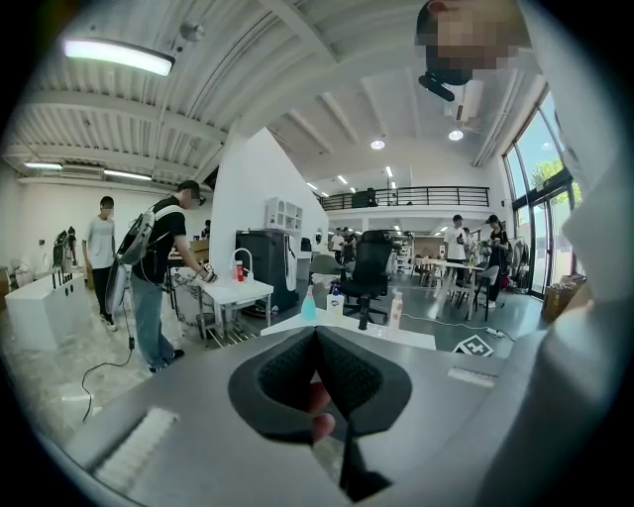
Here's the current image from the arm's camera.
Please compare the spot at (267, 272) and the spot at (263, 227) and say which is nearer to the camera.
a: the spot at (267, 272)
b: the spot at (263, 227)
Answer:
a
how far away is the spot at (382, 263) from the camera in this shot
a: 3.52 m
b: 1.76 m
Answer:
b
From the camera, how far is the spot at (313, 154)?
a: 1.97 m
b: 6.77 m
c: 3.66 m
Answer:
b
